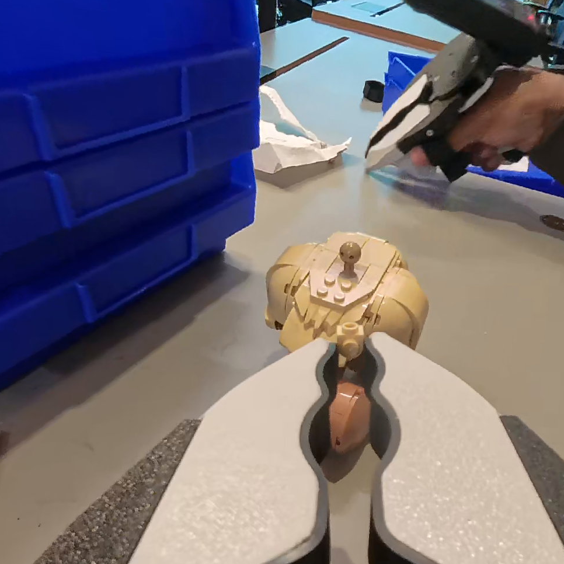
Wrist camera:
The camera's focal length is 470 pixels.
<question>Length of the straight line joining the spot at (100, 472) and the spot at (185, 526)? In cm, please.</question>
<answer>Approximately 15.7 centimetres.</answer>
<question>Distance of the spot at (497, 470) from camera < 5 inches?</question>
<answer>Yep.</answer>
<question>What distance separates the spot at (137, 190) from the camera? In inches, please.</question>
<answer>Approximately 9.6 inches.</answer>
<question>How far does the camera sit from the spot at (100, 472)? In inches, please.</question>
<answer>Approximately 8.1 inches.</answer>
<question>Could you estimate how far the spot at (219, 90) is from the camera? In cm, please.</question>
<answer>Approximately 27.3 centimetres.</answer>
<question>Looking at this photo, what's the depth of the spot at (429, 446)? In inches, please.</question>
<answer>Approximately 3.2 inches.</answer>
